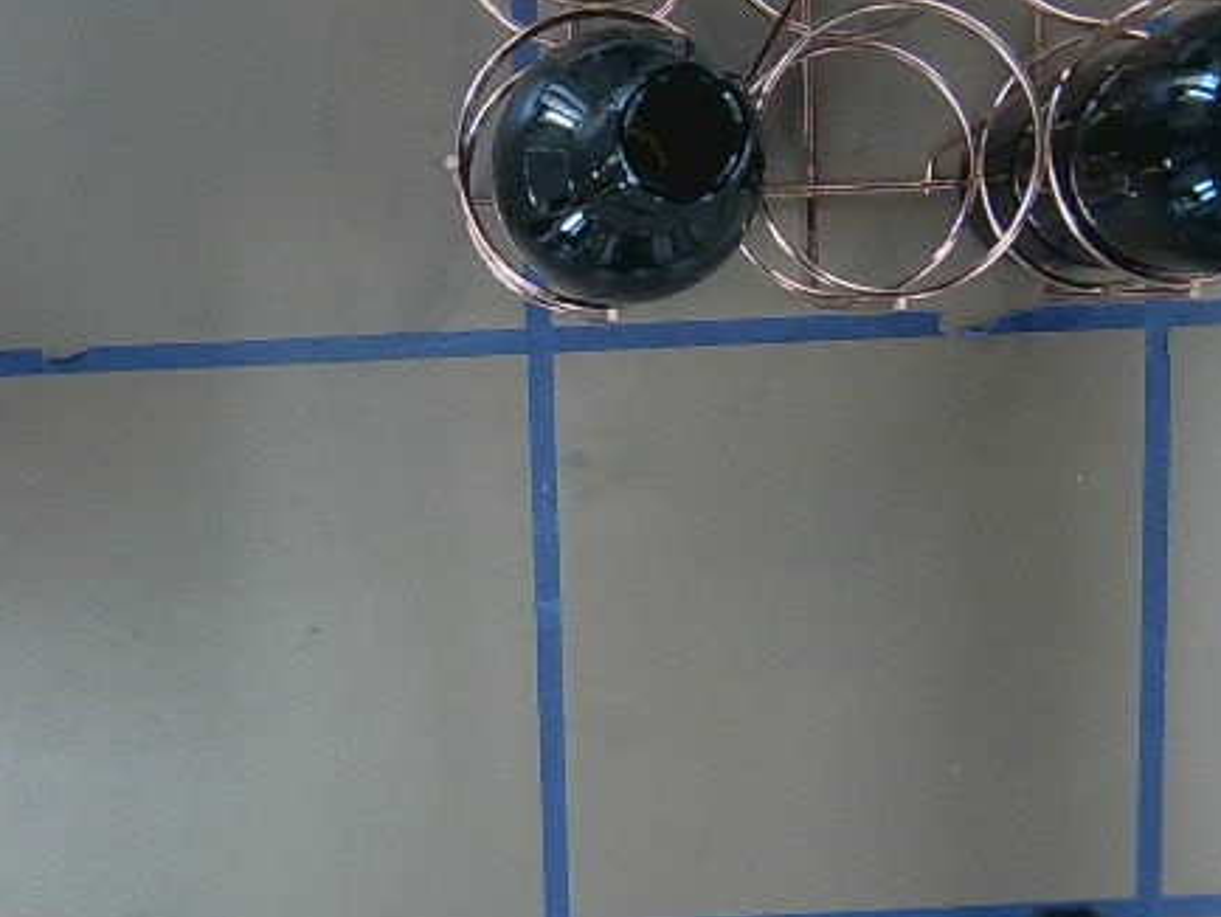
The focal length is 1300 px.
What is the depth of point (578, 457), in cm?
50.3
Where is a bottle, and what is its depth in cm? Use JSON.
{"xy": [623, 158], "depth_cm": 24.1}
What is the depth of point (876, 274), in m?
0.496
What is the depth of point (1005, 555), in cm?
50.8
